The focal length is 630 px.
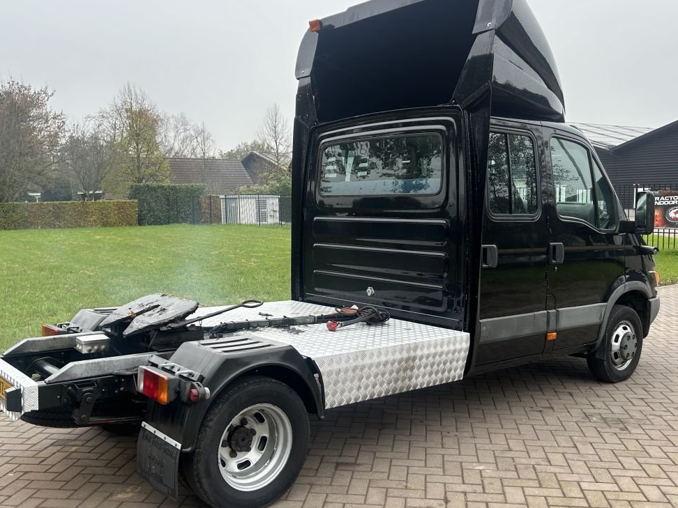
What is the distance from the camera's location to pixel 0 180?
33.5m

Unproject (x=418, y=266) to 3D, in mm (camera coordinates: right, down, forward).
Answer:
(592, 93, 4709)

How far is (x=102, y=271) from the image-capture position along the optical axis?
43.5 feet

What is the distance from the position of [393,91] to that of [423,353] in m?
2.17

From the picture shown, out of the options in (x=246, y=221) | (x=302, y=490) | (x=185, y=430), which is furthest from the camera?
(x=246, y=221)

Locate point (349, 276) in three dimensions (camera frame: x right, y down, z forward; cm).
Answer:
(9, 19, 533)

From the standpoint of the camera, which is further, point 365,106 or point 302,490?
point 365,106

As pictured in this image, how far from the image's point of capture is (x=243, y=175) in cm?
5247

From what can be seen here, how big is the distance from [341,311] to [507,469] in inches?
65.0

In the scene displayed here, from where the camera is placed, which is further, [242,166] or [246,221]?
[242,166]

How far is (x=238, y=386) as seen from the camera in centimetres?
339

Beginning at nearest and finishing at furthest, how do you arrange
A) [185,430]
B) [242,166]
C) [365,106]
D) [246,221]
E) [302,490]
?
1. [185,430]
2. [302,490]
3. [365,106]
4. [246,221]
5. [242,166]

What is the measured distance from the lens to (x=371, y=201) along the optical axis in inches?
202

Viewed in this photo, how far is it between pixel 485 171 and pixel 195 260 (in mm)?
12057

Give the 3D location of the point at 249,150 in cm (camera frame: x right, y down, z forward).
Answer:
(-859, -999, 6106)

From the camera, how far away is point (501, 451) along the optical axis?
4.35 metres

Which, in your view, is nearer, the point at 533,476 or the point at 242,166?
the point at 533,476

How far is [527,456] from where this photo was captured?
427 cm

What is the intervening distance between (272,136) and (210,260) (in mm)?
29958

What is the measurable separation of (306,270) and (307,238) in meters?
0.30

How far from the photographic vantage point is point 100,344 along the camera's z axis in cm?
395

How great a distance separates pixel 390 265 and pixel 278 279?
7.11 metres

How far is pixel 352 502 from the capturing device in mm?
3630
